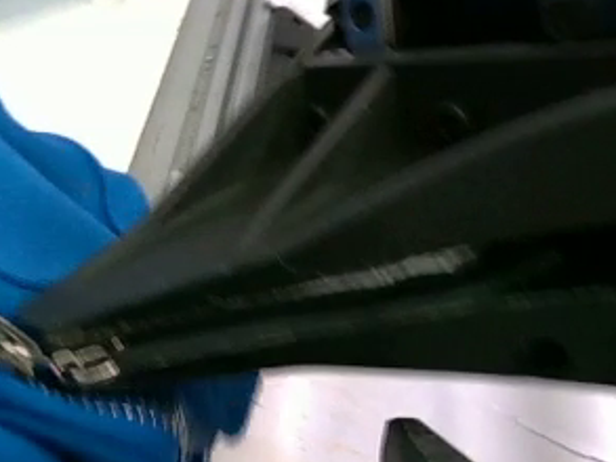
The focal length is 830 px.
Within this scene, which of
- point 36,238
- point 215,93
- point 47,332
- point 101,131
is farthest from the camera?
point 215,93

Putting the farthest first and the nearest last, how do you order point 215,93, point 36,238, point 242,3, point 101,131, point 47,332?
point 242,3 → point 215,93 → point 101,131 → point 36,238 → point 47,332

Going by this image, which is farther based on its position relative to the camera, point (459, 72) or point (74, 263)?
point (74, 263)

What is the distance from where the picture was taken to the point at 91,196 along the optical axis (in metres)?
0.316

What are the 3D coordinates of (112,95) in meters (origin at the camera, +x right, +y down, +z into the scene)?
(-0.096, -0.066, 0.409)

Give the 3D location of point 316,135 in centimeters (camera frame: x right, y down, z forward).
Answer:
(0.1, -1.9, 17.0)

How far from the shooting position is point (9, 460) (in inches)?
4.39

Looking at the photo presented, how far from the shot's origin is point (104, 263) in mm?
136

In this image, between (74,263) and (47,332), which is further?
(74,263)

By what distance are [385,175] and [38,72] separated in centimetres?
28.0

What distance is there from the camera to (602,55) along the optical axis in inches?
4.88

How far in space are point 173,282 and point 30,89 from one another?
28.0cm

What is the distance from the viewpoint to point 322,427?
366mm

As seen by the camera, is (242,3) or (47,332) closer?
(47,332)

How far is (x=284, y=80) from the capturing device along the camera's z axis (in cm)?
17.0

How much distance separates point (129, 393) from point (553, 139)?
0.247ft

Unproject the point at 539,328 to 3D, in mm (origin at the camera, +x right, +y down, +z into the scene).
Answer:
(36, 15, 129)

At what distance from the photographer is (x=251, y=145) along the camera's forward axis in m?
0.161

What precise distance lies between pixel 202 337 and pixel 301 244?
2.1 centimetres

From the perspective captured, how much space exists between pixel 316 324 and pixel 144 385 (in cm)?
3.0

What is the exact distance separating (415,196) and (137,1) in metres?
0.382

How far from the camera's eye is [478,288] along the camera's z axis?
13.0cm

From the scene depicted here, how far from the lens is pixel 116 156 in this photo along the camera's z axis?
384 millimetres
